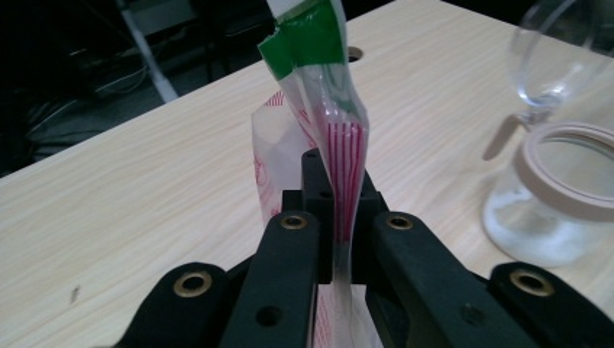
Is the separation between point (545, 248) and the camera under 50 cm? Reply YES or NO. YES
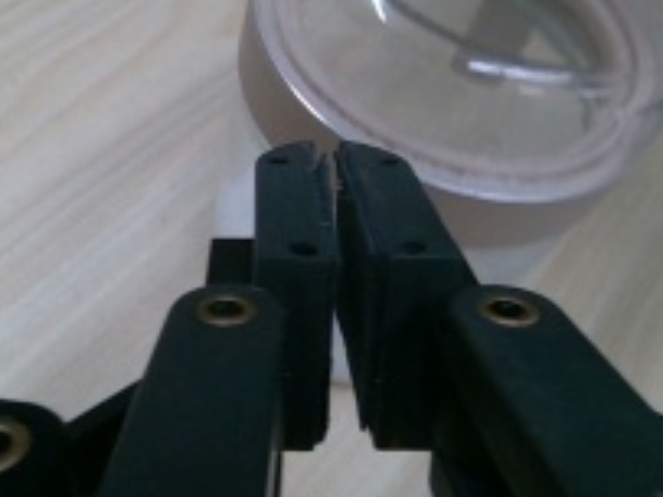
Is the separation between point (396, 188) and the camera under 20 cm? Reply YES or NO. YES
